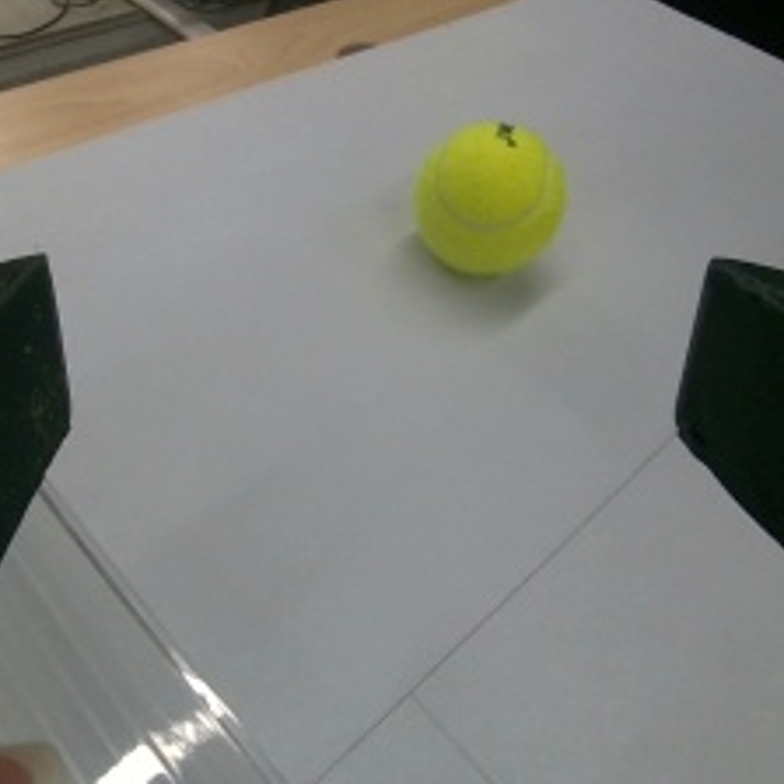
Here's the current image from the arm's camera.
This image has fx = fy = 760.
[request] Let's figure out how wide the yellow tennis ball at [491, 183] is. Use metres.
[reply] 0.062 m
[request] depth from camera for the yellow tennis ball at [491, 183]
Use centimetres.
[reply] 31.0 cm
